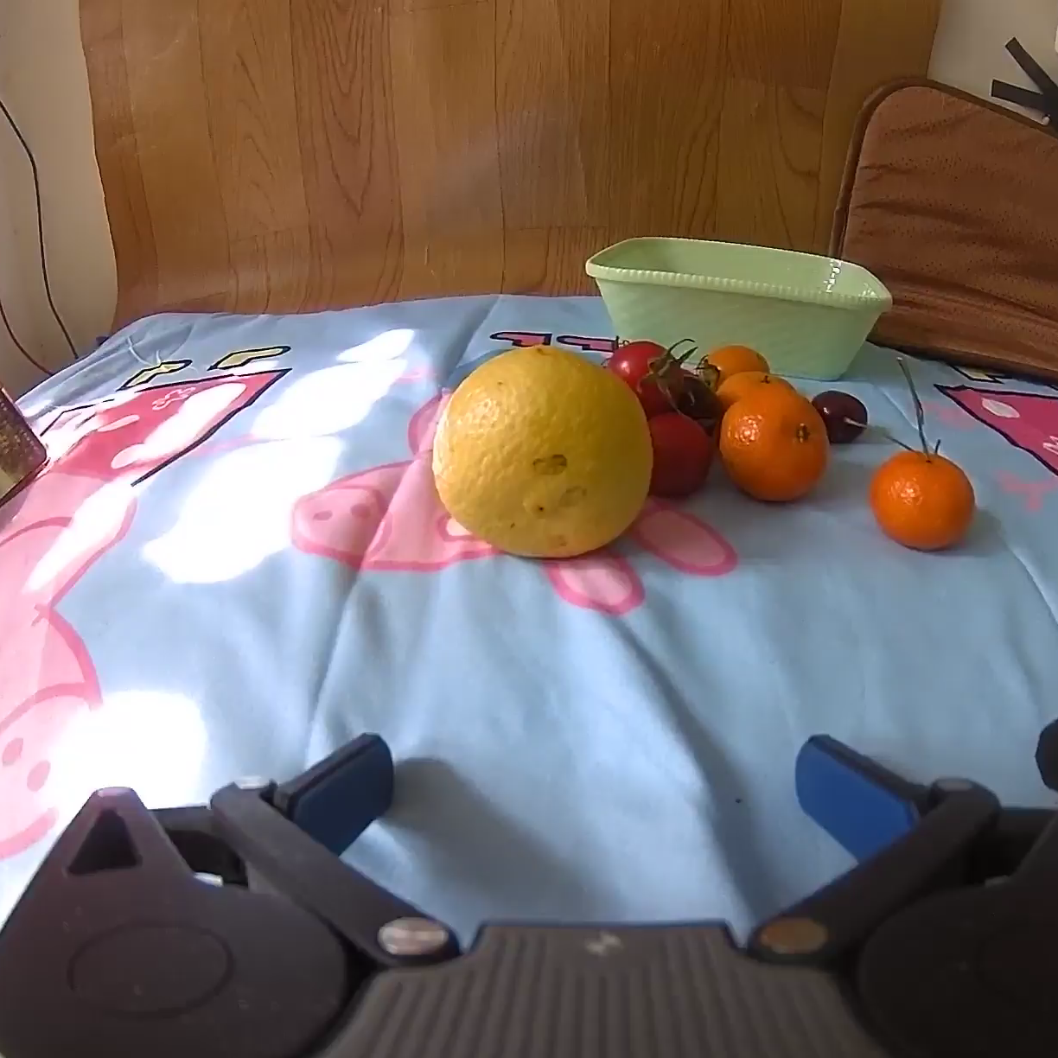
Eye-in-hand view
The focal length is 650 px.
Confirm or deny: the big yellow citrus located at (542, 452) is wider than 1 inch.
yes
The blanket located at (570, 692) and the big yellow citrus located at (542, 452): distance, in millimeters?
63 millimeters
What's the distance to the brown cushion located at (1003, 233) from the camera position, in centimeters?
43.3 centimeters
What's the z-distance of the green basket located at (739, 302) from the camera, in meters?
0.304 meters
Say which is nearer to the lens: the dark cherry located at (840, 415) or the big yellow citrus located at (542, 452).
the big yellow citrus
